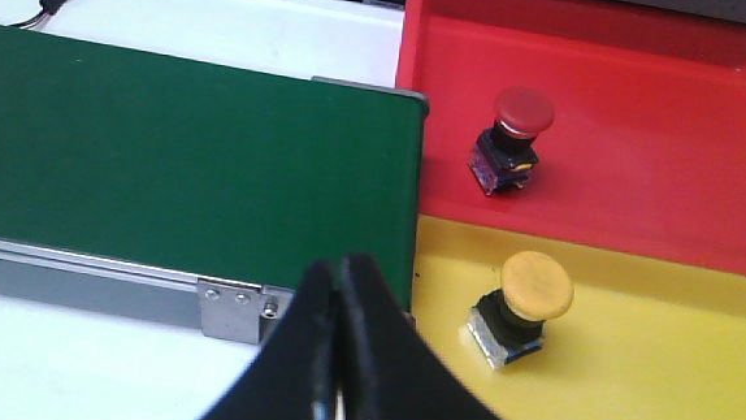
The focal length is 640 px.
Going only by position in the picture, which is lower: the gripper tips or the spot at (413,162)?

the gripper tips

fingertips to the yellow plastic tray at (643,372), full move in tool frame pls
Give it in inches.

right by 7.1in; down by 7.9in; forward by 8.5in

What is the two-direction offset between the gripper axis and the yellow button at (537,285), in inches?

right by 4.0in; down by 4.8in

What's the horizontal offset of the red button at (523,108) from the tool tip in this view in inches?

right by 4.5in

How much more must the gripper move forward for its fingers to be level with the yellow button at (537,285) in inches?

about 7.4in

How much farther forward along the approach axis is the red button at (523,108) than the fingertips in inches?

about 11.6in

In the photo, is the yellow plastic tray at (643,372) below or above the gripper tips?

below

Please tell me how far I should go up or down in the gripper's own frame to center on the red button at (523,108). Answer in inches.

down by 2.3in

